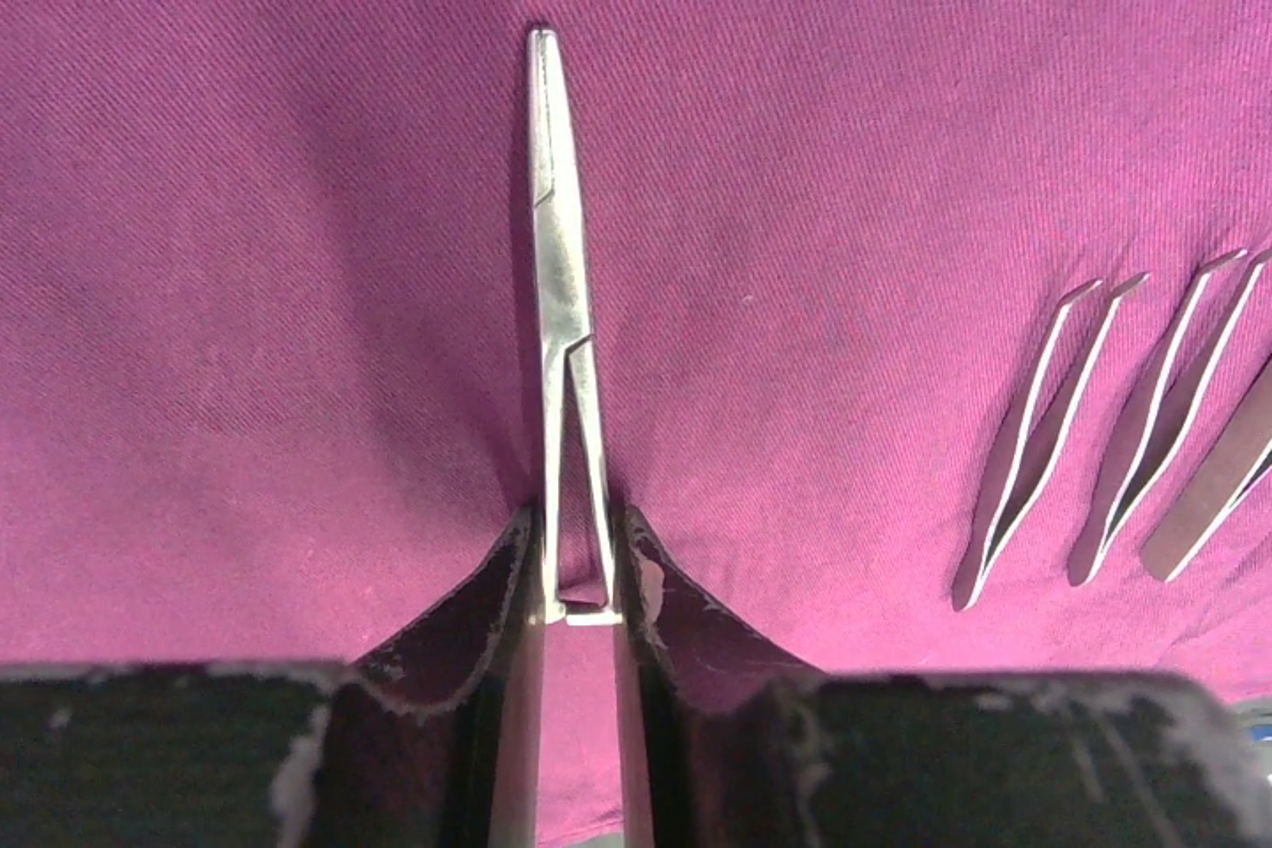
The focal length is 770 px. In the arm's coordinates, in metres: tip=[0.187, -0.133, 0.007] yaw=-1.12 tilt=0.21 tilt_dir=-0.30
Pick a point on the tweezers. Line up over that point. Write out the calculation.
Tweezers: pixel (1156, 416)
Going straight down, the gripper lands at: (577, 521)
Gap right in the picture ≈ 0.117 m
Gap up in the picture ≈ 0.014 m
Picture right, in the arm's axes = (cos(yaw), sin(yaw)) = (cos(-1.12), sin(-1.12)) = (0.436, -0.900)
Picture up, in the arm's axes = (-sin(yaw), cos(yaw)) = (0.900, 0.436)
Move = gap right × picture right + gap up × picture up = 0.117 × (0.436, -0.900) + 0.014 × (0.900, 0.436) = (0.064, -0.099) m
Goal = tip + move = (0.187, -0.133) + (0.064, -0.099) = (0.251, -0.232) m
Length of the move = √(0.064² + (-0.099)²) = 0.118 m
Lined up before moving (within 0.02 m)? 0.118 ≥ 0.02, so no
